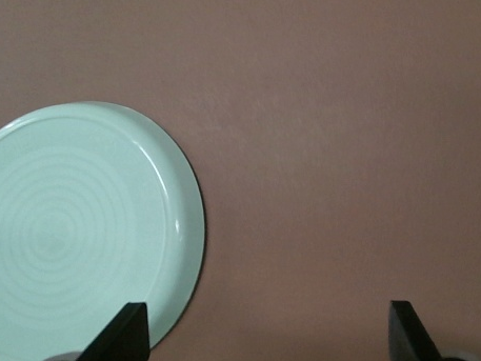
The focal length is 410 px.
- tool-frame planar gripper move to the pale green plate at (78, 212): Left by 0.123 m, up by 0.020 m.
- the pale green plate at (78, 212) offset from the fingertips along pointing direction: 0.088 m.
